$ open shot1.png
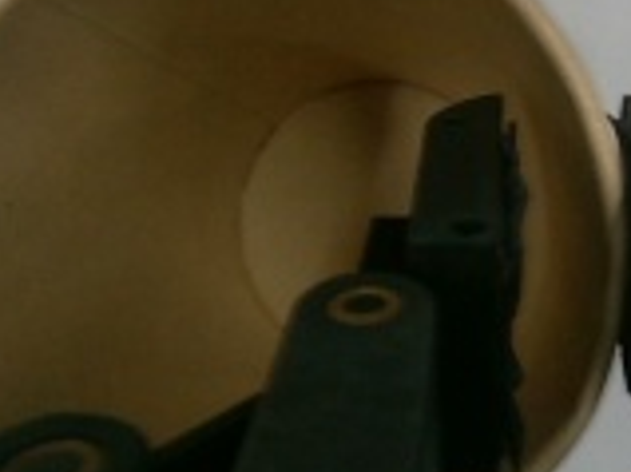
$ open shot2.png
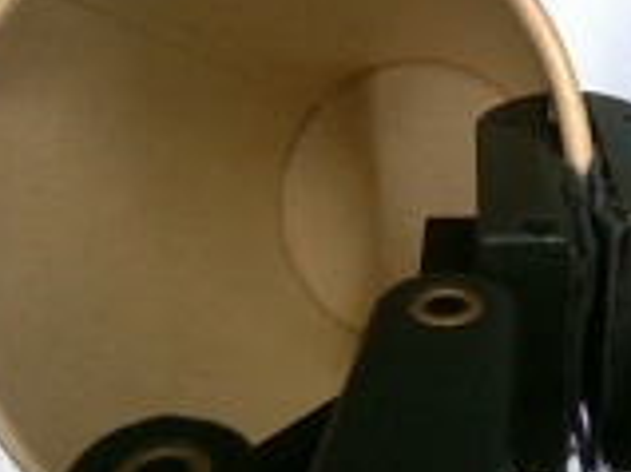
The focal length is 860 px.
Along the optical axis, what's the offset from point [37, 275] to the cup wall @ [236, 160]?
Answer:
About 0.052 m.
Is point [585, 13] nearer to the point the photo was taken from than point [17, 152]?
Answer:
No.
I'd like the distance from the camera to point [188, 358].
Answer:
About 0.168 m.
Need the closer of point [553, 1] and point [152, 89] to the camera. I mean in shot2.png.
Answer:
Point [152, 89].
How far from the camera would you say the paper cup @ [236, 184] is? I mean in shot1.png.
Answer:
About 0.162 m.
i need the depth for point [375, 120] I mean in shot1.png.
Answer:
About 0.164 m.
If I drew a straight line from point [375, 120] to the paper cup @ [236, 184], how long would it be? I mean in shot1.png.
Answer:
About 0.028 m.
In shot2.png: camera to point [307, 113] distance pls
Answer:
About 0.205 m.
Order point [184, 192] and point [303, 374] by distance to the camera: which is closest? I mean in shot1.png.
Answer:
Point [303, 374].
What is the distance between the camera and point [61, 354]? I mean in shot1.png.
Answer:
About 0.100 m.
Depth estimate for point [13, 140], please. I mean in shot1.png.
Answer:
About 0.094 m.
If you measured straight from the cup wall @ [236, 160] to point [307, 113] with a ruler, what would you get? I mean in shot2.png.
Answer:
About 0.023 m.
